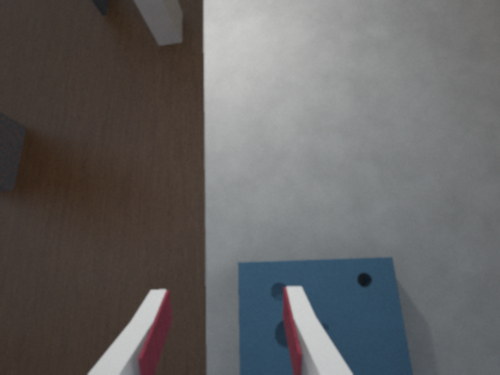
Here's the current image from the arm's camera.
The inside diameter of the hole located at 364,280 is 0.8 in.
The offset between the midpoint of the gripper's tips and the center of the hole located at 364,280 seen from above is 5.5 in.
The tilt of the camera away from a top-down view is 18 deg.
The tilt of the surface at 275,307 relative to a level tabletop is 0 deg.
